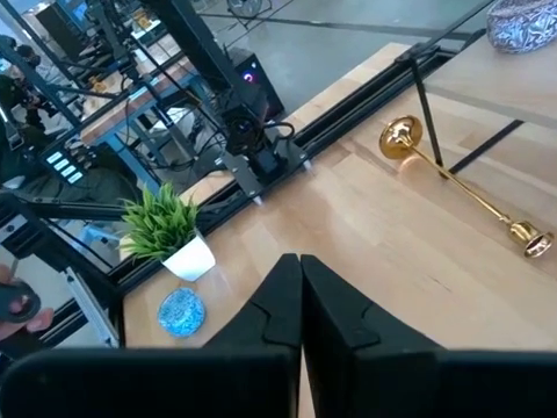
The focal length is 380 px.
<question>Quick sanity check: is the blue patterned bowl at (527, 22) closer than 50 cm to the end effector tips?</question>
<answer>Yes.</answer>
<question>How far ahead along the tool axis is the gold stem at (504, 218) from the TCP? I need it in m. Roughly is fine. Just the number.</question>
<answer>0.28</answer>
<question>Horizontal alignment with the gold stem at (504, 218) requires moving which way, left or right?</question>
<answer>right</answer>
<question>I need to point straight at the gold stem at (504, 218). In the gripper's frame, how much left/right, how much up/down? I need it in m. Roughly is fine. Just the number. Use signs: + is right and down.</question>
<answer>0.25, 0.10</answer>
